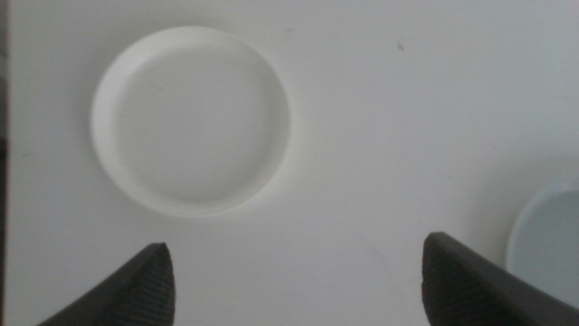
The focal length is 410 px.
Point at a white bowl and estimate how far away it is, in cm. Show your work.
Position in the image: (190, 118)
Edges: (122, 53), (259, 190)
Size in the image = sqrt((259 - 122)**2 + (190 - 53)**2) = 194 px
Real size ~ 19.0 cm
Distance = focal length * real size / size in the image = 410 * 19.0 / 194 = 40.2 cm
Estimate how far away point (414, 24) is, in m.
0.430
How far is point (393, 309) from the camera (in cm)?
35.1
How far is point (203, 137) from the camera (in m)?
0.388
